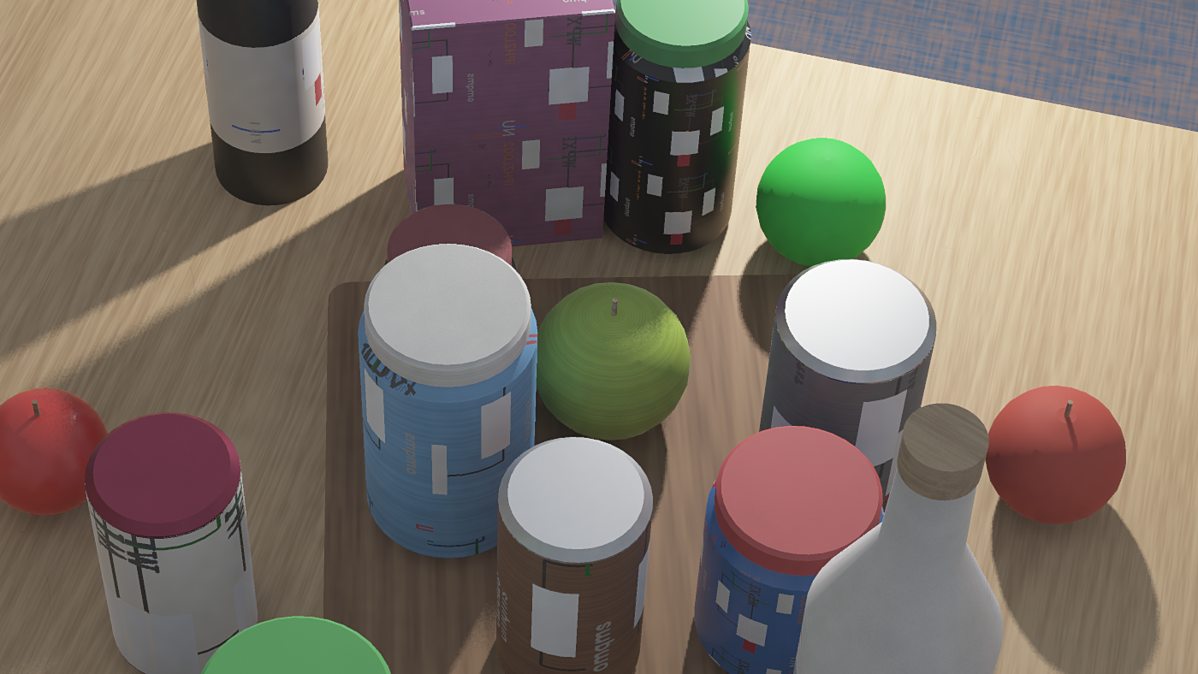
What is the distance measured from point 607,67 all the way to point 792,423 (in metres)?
0.199

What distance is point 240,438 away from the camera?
1.275 metres

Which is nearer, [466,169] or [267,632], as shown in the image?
[267,632]

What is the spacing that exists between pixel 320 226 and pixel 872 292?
31.9 cm

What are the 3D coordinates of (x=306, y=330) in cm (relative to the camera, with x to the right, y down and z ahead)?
(-14.8, -0.3, 132.0)

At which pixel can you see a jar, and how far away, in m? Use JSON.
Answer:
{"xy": [675, 121], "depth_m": 1.278}

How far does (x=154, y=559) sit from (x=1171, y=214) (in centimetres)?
59.3

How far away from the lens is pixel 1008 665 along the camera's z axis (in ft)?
3.963

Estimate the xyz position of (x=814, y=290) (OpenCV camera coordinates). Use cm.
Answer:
(9.9, -2.1, 120.3)

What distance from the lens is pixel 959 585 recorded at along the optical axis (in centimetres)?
95.6

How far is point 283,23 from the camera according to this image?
1.278m

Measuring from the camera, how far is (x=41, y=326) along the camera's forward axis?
4.316 ft

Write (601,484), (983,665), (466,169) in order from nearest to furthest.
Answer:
(983,665) → (601,484) → (466,169)

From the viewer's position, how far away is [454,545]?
121.8 cm

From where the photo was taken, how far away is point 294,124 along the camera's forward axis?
52.51 inches

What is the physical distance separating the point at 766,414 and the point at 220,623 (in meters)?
0.276

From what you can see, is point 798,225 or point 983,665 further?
point 798,225

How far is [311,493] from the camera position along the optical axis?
1256 millimetres
